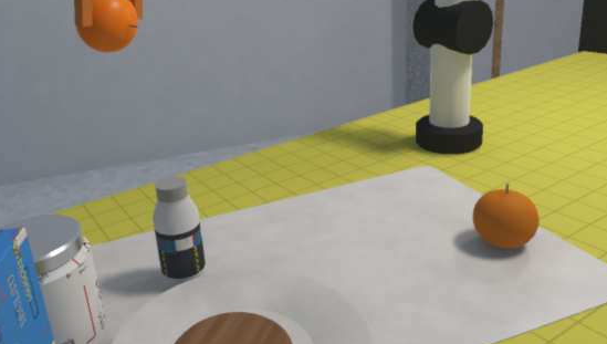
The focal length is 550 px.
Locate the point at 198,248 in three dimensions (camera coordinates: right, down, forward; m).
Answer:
(-0.102, 0.073, 0.529)

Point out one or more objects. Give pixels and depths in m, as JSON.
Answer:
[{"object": "bottle", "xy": [177, 232], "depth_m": 0.508}, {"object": "plate", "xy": [272, 294], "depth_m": 0.508}]

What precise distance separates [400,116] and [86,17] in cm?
62.2

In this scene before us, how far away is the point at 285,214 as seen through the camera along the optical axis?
2.193ft

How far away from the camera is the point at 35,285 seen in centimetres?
35.5

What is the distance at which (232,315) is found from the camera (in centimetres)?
27.2

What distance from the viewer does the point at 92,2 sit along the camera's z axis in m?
0.488

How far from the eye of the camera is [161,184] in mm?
509

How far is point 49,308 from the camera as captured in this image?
1.353 ft

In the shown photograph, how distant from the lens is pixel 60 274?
1.353ft

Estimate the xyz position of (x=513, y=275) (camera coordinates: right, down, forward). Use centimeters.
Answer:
(19.3, 9.5, 53.9)

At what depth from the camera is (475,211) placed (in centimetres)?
57.7

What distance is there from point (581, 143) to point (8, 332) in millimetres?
775
